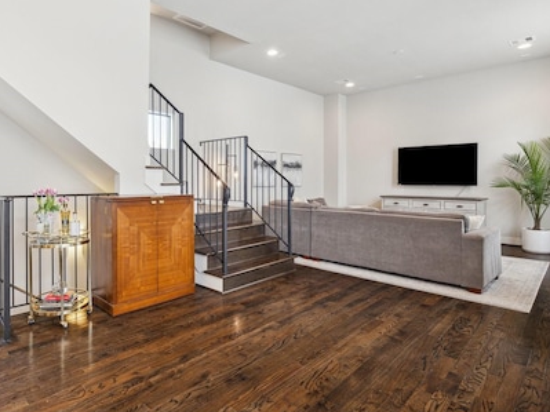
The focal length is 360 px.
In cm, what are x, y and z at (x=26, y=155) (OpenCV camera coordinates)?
(-276, -57, 359)

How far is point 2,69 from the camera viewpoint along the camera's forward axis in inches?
106

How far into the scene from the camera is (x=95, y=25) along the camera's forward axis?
3376 mm

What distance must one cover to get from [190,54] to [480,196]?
6.48 m

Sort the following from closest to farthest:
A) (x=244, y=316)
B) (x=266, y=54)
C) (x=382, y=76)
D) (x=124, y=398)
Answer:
1. (x=124, y=398)
2. (x=244, y=316)
3. (x=266, y=54)
4. (x=382, y=76)

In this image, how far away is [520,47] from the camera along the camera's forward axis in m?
6.53

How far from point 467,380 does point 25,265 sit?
13.7 feet

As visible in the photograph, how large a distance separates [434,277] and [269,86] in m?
5.28

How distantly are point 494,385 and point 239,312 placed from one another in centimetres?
201

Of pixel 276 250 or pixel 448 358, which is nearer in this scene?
pixel 448 358

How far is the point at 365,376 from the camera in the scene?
2.52 metres

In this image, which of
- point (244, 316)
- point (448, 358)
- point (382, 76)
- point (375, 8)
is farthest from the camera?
point (382, 76)

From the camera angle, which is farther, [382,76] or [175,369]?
[382,76]

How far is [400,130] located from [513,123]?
213cm

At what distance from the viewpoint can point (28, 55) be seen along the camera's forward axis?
2.86m

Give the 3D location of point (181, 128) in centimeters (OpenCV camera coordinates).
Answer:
(-132, -107, 475)

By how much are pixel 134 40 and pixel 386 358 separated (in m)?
3.89

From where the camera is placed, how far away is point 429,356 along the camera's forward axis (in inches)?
113

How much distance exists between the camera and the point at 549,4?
4.96 metres

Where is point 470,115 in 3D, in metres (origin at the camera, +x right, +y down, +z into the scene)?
(4.01, -1.94, 8.04)

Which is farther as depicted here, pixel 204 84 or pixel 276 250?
pixel 204 84

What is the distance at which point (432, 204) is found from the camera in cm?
823

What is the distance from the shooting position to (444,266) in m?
4.63
